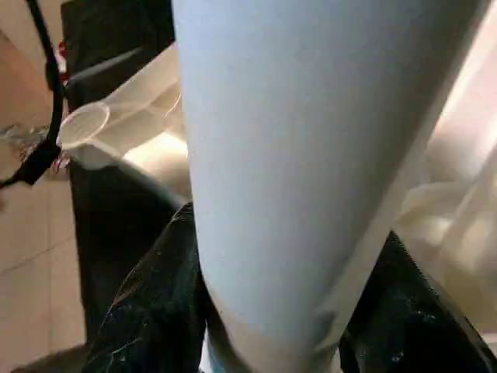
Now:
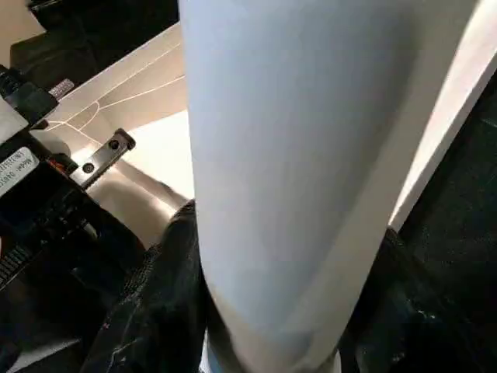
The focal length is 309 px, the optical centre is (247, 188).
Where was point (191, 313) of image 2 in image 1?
on the gripper
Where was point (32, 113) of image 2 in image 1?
moved
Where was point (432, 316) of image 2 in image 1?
on the gripper
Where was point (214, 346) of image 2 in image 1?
on the gripper
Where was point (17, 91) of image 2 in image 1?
moved
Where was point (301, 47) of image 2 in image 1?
out of view
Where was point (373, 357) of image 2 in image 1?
on the gripper
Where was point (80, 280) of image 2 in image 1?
hidden
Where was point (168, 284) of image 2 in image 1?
on the gripper
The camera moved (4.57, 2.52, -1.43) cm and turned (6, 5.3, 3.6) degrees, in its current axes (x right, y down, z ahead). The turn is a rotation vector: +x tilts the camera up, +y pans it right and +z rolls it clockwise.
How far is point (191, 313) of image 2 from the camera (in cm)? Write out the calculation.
Match in image 1: it moves with the camera, so can't triangulate
Depth ≈ 6.5 cm
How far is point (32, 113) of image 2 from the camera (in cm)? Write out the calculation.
Match in image 1: it moved, so can't triangulate
Depth ≈ 13.6 cm
